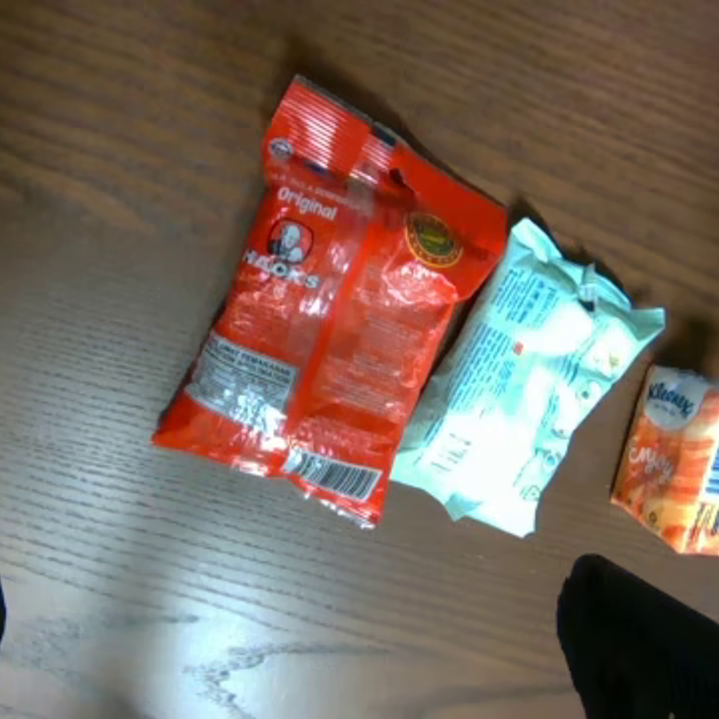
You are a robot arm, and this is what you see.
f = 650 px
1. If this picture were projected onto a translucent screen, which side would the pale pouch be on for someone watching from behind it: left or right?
left
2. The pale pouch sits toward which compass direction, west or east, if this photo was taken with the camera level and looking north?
east
